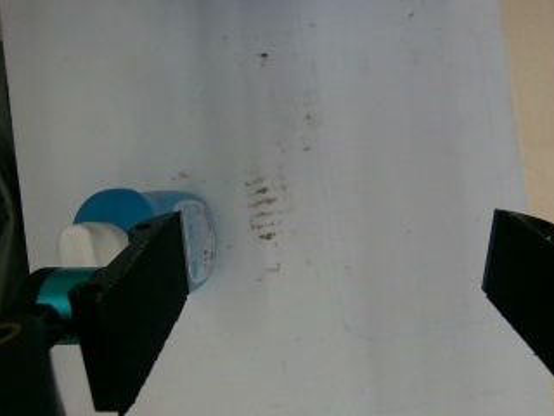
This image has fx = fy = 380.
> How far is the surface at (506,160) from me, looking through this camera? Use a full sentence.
The distance between the lens and the surface at (506,160) is 37.0 cm.
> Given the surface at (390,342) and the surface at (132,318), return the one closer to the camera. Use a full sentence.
Of the surface at (390,342) and the surface at (132,318), the shallower in depth is the surface at (132,318).
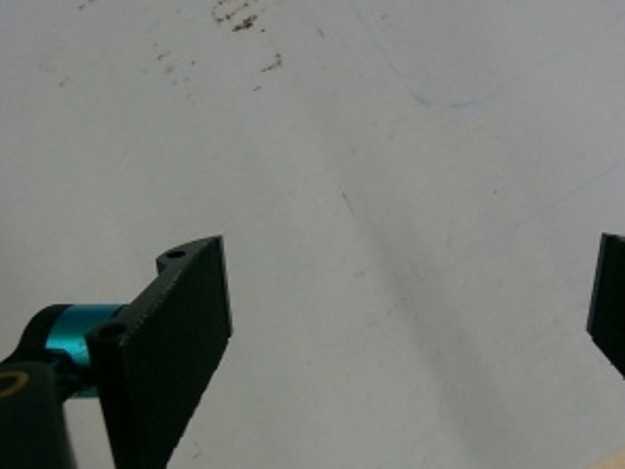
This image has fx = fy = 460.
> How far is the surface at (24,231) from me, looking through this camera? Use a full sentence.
The distance between the lens and the surface at (24,231) is 29.2 cm.
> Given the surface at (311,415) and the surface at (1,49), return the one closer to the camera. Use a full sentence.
Of the surface at (311,415) and the surface at (1,49), the shallower in depth is the surface at (311,415).
